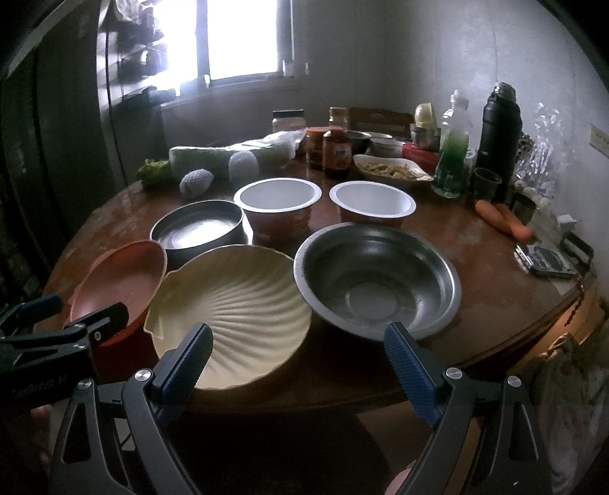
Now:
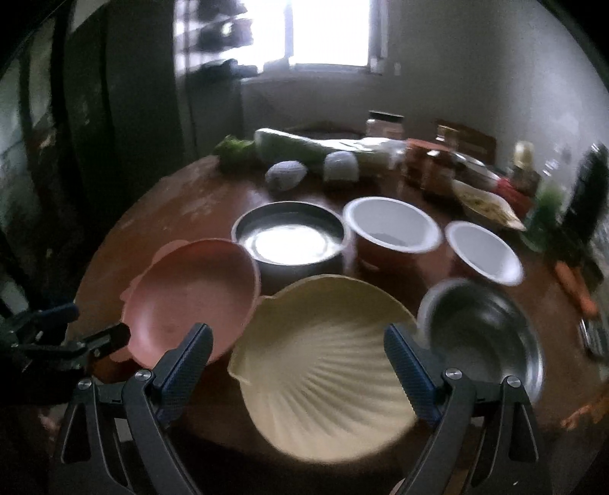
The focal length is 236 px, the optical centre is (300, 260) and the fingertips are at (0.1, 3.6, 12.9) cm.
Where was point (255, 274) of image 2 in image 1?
[164, 259]
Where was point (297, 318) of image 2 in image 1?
[199, 285]
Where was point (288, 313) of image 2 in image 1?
[191, 280]
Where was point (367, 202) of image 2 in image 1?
[255, 185]
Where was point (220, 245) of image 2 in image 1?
[139, 245]
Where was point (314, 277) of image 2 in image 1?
[210, 250]
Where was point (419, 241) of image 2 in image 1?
[300, 204]
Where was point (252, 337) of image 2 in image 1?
[162, 304]
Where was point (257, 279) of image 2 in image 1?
[165, 262]
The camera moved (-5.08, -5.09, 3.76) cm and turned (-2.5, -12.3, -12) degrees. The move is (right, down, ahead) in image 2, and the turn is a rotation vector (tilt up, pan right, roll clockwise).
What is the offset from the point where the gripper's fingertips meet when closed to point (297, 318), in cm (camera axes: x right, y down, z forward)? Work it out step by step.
Match in image 1: (199, 285)
Lens distortion: small
With the camera's turn undone = (199, 285) rotated by (2.5, 12.3, 12) degrees = (253, 258)
Shift in y = 258 - 318 = -60 px
Pixels from centre = 258 - 260 = -2 px
Depth = (focal length * move down - pixels from centre * move ahead) / shift = (236 * (-5.09) - (-2) * 3.76) / (-60) = (-1201.24 - (-7.52)) / (-60) = -1193.72 / (-60) = 19.9 cm
Right of the camera = (x - centre x) * depth / focal length = (297 - 300) * 19.9 / 236 = -0.3 cm
Down from the camera = (y - centre y) * depth / focal length = (318 - 260) * 19.9 / 236 = 4.9 cm
Offset = (right, down, depth) - fingertips = (-0.3, 4.9, 19.9) - (0.1, 3.6, 12.9) = (-0.4, 1.3, 7.0) cm
Would the fingertips close on that exact spot? no
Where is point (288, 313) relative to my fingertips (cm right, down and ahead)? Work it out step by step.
Match in image 1: (191, 280)
Lens distortion: small
With the camera's turn undone = (191, 280) rotated by (2.5, 12.3, 12) degrees = (247, 252)
Shift in y = 252 - 313 = -61 px
Pixels from centre = 252 - 260 = -8 px
Depth = (focal length * move down - pixels from centre * move ahead) / shift = (236 * (-5.09) - (-8) * 3.76) / (-61) = (-1201.24 - (-30.08)) / (-61) = -1171.16 / (-61) = 19.2 cm
Right of the camera = (x - centre x) * depth / focal length = (288 - 300) * 19.2 / 236 = -1.0 cm
Down from the camera = (y - centre y) * depth / focal length = (313 - 260) * 19.2 / 236 = 4.3 cm
Offset = (right, down, depth) - fingertips = (-1.0, 4.3, 19.2) - (0.1, 3.6, 12.9) = (-1.1, 0.7, 6.3) cm
Would the fingertips close on that exact spot? no
